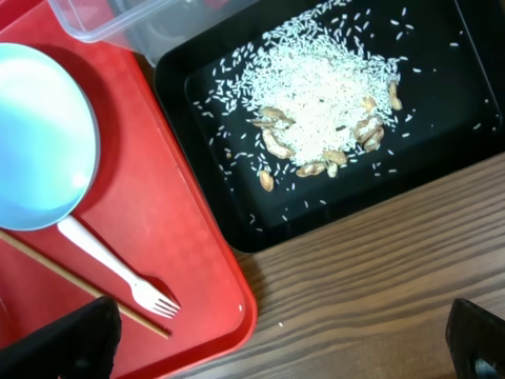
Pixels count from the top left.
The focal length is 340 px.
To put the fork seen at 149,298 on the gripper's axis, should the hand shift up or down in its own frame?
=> Down
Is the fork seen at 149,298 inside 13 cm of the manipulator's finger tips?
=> No
